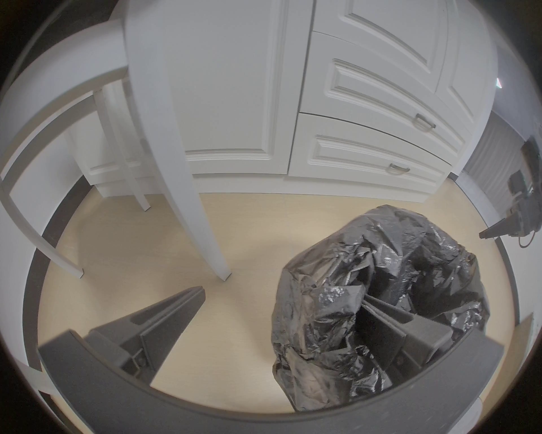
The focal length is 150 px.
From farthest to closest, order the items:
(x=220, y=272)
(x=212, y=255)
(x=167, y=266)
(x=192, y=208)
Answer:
1. (x=167, y=266)
2. (x=220, y=272)
3. (x=212, y=255)
4. (x=192, y=208)

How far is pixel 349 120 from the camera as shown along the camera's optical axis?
0.295 metres

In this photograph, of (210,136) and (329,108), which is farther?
(210,136)

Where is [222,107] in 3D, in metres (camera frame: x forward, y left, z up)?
(0.268, 0.107, 0.244)

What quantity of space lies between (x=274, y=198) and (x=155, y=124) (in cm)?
42.1

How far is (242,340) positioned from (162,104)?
35.0cm

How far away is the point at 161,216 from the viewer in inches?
15.72

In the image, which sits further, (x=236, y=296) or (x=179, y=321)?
(x=236, y=296)

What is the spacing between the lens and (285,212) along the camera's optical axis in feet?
1.474

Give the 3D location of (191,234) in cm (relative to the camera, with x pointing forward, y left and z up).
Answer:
(15.9, 9.3, -2.0)

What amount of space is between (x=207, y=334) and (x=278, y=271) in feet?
0.677

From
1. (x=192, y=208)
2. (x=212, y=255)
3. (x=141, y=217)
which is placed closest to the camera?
(x=192, y=208)

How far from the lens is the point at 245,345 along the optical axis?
22.1 cm

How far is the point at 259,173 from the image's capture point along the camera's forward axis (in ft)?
1.402

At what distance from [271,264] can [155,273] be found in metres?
0.291

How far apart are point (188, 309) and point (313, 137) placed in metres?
0.403

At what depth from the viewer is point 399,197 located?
534 mm

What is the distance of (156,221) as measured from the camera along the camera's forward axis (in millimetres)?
384

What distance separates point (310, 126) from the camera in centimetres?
31.3

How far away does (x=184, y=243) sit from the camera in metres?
0.351

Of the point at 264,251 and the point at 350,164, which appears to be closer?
the point at 264,251

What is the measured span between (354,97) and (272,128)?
0.697ft

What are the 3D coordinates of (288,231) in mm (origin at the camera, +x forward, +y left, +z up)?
(404, -50, -40)
